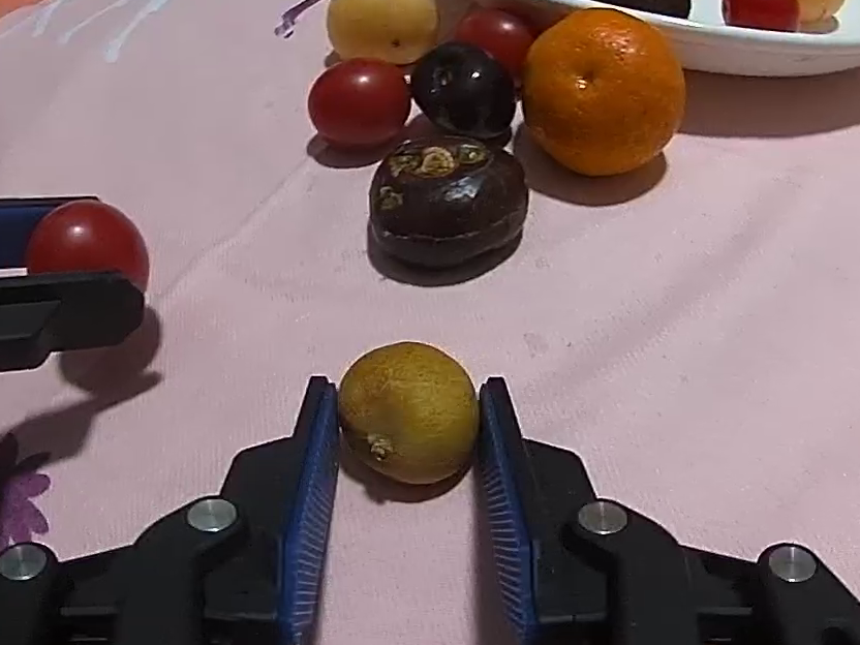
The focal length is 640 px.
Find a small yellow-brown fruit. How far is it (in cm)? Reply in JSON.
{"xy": [408, 427], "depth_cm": 11.1}
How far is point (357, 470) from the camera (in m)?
0.126
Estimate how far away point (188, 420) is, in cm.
13.7
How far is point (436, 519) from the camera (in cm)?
11.7
